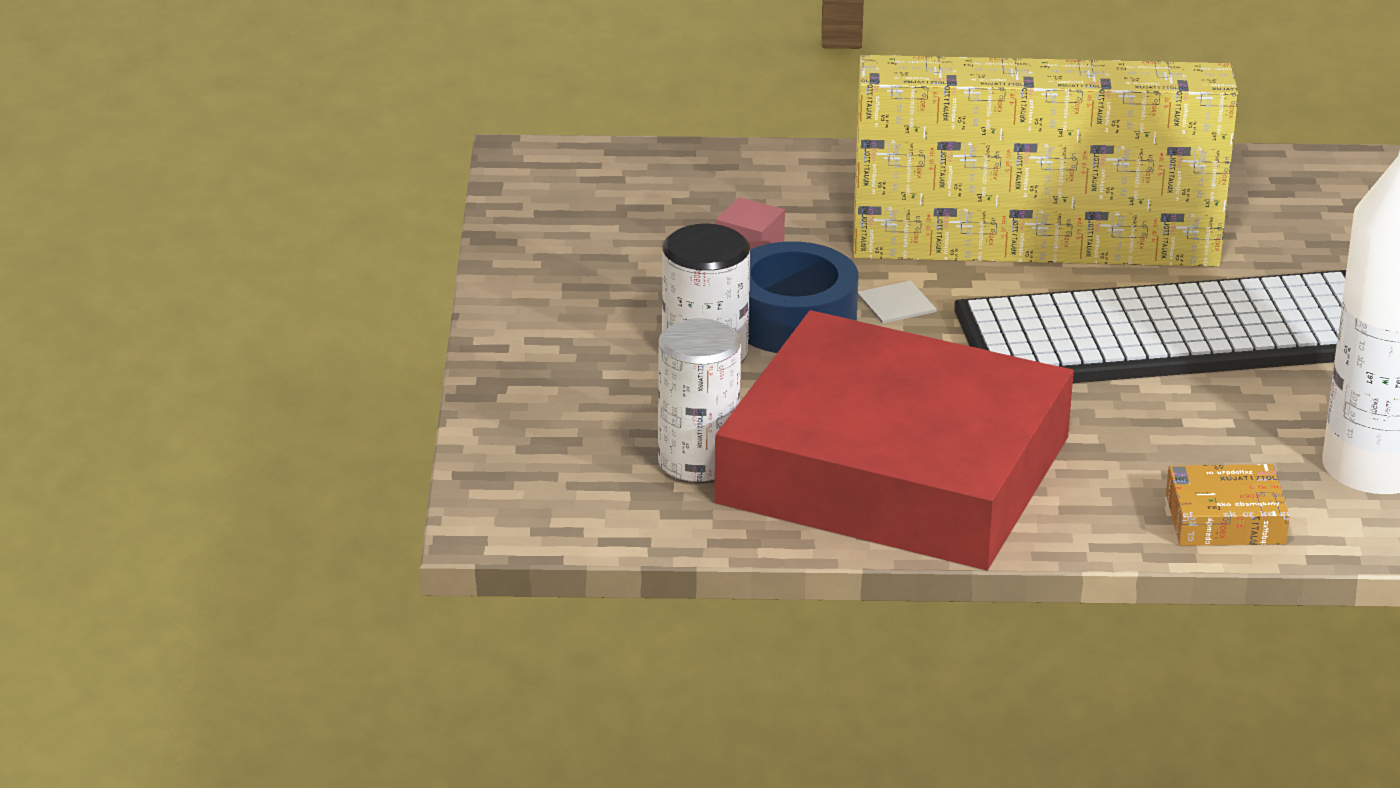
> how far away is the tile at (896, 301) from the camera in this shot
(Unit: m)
3.07 metres
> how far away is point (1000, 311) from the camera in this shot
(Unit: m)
3.03 metres
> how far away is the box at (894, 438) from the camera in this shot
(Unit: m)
2.77 metres
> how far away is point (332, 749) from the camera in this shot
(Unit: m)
3.62 metres
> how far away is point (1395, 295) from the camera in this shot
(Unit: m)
2.73 metres
